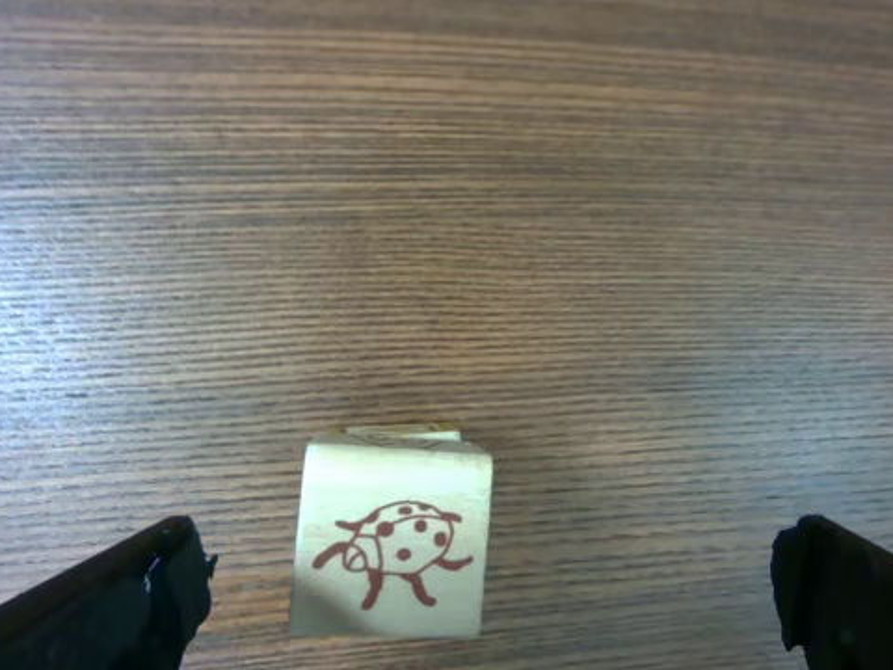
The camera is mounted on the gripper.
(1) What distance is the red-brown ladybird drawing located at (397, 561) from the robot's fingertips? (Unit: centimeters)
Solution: approximately 1.5 cm
